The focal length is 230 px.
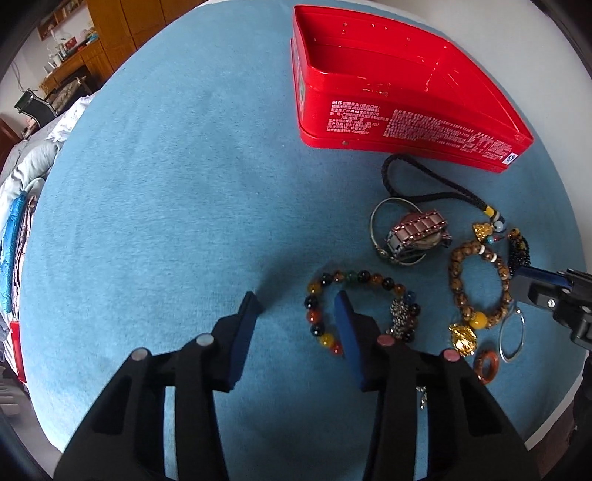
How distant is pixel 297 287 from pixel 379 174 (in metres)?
0.10

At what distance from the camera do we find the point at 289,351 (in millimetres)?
116

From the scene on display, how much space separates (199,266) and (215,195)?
49 millimetres

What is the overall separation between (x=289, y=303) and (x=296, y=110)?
16.0 centimetres

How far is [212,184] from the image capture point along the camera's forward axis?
0.15 metres

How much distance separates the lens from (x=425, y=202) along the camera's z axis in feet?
0.51

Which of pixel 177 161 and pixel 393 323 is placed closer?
pixel 393 323

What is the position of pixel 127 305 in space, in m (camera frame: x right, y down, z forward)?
(-0.114, 0.041, 0.118)

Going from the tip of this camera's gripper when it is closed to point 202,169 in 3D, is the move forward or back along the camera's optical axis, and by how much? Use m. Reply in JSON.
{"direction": "forward", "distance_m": 0.022}

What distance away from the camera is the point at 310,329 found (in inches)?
4.75

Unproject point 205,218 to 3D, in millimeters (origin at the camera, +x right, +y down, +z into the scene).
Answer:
(-59, -17, 139)

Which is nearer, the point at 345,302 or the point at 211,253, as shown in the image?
the point at 345,302

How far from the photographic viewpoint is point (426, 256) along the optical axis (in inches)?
5.50

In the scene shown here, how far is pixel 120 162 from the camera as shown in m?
0.15

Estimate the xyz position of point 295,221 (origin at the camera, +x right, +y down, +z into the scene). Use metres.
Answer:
(-0.001, -0.014, 0.142)

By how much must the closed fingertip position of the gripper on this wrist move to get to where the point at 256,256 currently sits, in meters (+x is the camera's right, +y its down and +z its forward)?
(-0.024, -0.027, 0.003)

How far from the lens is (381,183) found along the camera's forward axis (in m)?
0.16

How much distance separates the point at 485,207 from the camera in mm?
150

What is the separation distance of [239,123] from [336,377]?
0.20 meters

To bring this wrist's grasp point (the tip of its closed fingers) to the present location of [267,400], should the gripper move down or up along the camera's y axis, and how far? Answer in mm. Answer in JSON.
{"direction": "down", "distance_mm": 53}

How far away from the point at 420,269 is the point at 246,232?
0.12 metres

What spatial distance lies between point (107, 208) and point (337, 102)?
194mm

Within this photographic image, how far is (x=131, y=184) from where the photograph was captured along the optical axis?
0.484 feet

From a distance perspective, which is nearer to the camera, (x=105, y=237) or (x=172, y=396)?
(x=172, y=396)

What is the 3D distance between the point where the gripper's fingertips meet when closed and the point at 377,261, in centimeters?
5.6
